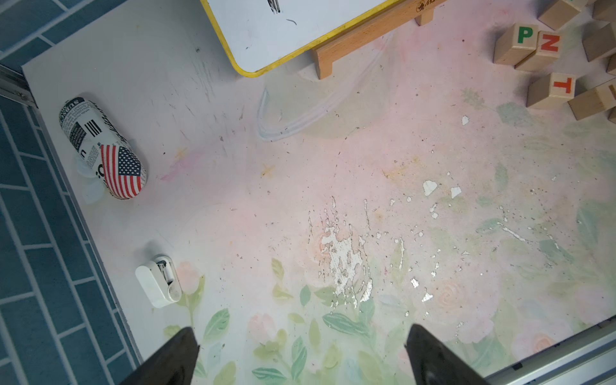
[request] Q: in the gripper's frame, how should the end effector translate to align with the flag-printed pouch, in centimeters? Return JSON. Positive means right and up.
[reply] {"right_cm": -27.1, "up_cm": 2.0}
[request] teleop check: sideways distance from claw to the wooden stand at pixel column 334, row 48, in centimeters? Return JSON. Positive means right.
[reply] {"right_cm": 4.0}
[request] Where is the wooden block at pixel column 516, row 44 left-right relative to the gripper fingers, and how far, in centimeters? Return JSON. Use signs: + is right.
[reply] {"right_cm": 26.6}
